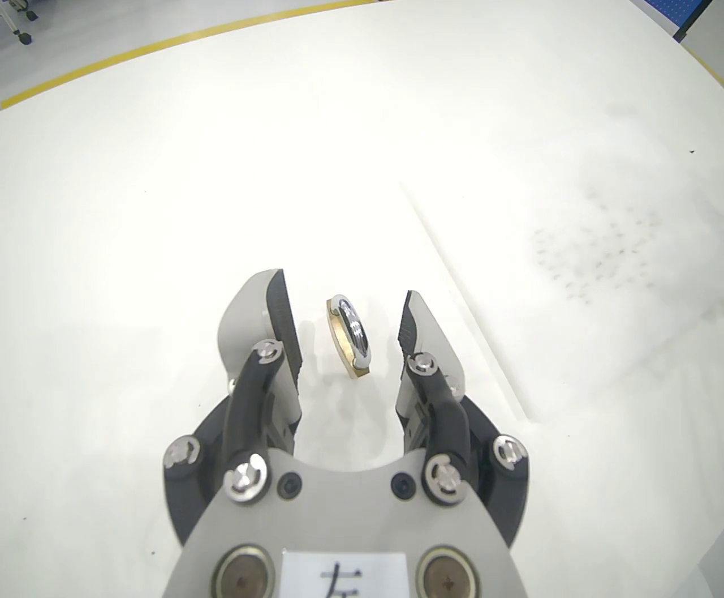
Camera distance of the worktop @ (395, 142)? No need to be exact. Don't use digits.
Answer: twenty-two centimetres
Report the depth value at the brass lock @ (351, 339). No need to be exact. Don't use digits.
Answer: twelve centimetres
how far away is the worktop @ (395, 142) from the brass lock @ (351, 339)
No need to be exact. Don't use digits.
Answer: nineteen centimetres
Taking point (502, 344) as the closer one, how much farther is point (241, 140)? No need to be exact. Don't use digits.
Answer: three centimetres
Is point (453, 534) or is point (276, 69) the farther one from the camera?
Answer: point (276, 69)
Can you tell me whether point (339, 513) or point (258, 148) is closer to the camera?
Answer: point (339, 513)
